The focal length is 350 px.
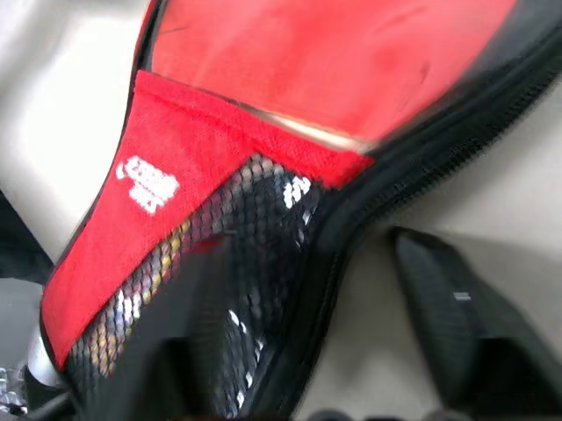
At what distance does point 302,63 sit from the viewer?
11.4 cm

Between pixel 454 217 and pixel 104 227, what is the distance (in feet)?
0.43

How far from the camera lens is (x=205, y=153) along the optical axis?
124mm

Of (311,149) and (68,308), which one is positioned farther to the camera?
(68,308)

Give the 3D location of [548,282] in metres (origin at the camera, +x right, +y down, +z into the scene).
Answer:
(0.068, 0.018, 0.086)

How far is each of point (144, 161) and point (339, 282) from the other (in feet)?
0.30

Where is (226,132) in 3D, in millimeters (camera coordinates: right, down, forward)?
(-18, -27, 122)

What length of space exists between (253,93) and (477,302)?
9.3 centimetres

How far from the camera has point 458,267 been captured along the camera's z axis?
0.251 feet

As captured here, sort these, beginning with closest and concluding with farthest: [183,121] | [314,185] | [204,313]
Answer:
[204,313] → [314,185] → [183,121]

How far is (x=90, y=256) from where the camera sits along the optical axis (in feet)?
0.48

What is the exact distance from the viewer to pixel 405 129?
0.284ft

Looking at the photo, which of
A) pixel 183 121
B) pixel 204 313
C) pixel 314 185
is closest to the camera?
pixel 204 313

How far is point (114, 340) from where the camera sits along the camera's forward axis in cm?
13.0

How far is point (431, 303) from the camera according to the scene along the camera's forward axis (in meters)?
0.07

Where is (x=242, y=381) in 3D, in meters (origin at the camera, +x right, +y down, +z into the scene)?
(-0.010, 0.050, 0.100)

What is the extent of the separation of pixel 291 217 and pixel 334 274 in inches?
0.78

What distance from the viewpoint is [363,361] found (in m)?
0.10

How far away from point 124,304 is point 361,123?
107mm

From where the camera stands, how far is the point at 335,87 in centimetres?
10.6

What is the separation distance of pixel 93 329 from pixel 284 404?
85mm

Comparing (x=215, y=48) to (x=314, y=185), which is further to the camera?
(x=215, y=48)

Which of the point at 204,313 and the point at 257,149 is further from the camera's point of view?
the point at 257,149
